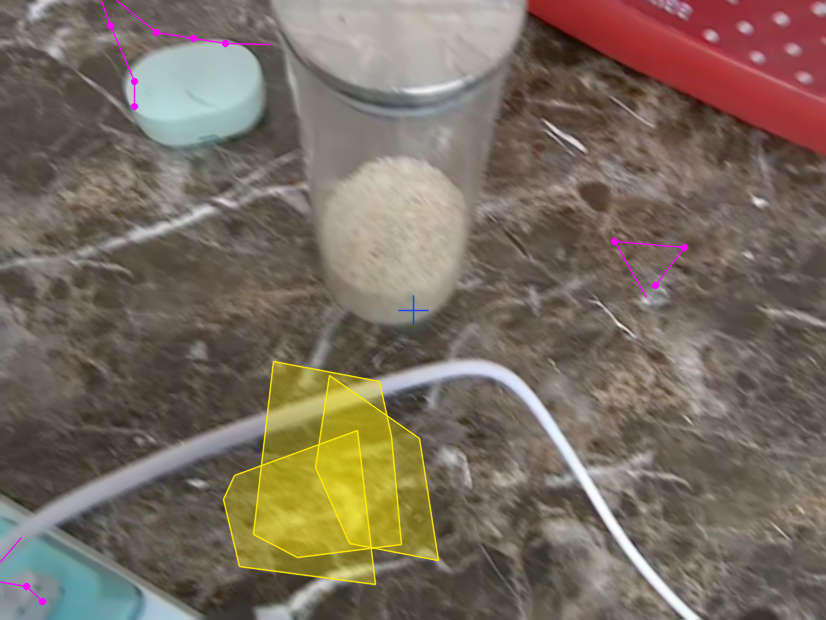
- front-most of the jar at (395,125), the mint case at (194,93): The jar
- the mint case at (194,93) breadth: 2.3 inches
